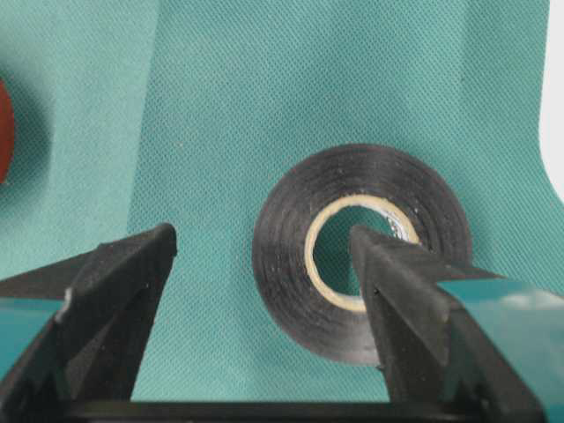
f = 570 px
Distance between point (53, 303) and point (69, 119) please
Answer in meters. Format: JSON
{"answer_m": 0.126}
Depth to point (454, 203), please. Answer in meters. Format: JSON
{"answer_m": 0.182}
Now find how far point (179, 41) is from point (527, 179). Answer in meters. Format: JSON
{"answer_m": 0.132}
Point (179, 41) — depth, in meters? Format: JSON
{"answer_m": 0.202}
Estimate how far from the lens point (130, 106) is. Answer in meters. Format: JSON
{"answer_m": 0.201}
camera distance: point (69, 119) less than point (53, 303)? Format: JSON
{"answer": false}
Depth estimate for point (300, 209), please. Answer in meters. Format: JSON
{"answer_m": 0.182}
